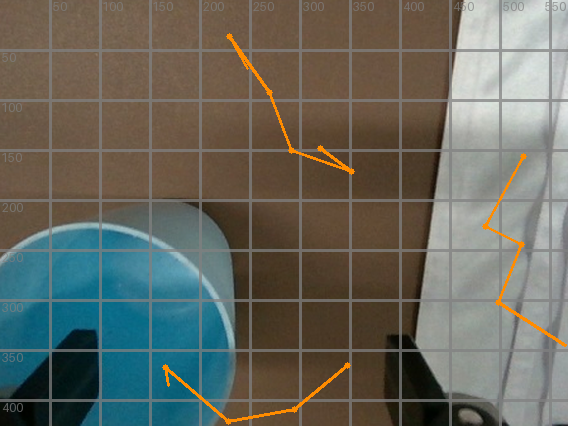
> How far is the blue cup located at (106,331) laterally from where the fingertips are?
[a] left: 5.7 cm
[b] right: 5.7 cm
[a]
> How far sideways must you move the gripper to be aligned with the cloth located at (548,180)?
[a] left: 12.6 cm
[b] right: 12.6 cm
[b]
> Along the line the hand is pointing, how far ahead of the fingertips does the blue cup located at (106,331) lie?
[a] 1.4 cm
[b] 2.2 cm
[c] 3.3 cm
[c]
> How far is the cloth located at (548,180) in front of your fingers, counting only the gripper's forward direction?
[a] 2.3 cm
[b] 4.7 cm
[b]
